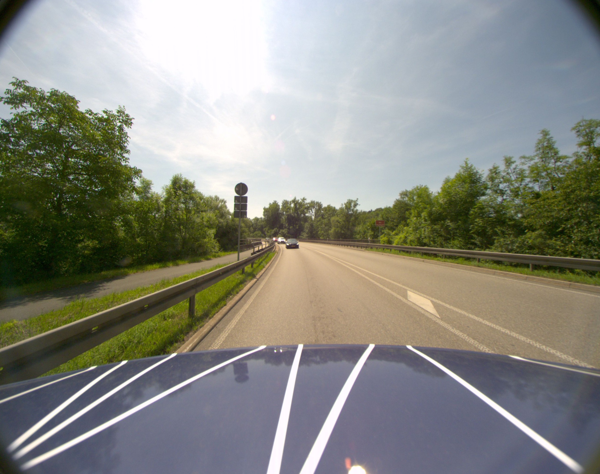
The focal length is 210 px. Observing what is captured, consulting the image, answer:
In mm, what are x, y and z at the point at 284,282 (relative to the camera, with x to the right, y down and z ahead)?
(-632, 1641, 8030)

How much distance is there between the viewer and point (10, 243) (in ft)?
27.0

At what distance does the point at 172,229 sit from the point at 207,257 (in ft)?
15.7

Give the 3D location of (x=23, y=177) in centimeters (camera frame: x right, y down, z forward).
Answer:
(-962, -214, 731)

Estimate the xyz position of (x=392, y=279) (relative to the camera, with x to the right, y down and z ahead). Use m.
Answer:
(3.46, 1.52, 8.00)

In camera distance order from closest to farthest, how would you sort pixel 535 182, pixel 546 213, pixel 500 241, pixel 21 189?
pixel 21 189 → pixel 546 213 → pixel 500 241 → pixel 535 182

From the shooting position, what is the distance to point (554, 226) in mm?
8820

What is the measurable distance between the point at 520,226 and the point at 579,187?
286 cm

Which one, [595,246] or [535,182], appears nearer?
[595,246]

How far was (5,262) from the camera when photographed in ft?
21.6

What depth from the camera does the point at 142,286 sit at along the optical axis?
718 centimetres

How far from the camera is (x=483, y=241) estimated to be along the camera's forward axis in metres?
11.8

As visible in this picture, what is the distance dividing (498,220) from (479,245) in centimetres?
242

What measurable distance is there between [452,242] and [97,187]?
64.8 ft

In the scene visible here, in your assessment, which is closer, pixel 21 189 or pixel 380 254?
pixel 21 189

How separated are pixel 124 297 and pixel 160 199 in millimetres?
10286

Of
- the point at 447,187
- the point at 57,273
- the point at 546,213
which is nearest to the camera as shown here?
the point at 57,273

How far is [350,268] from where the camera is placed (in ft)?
36.1

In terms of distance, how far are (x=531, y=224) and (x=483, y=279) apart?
14.0 feet

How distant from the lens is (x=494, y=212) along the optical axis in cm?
1151

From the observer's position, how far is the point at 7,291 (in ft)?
21.9

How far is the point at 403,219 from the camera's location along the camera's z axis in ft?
132

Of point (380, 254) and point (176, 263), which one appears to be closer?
point (176, 263)
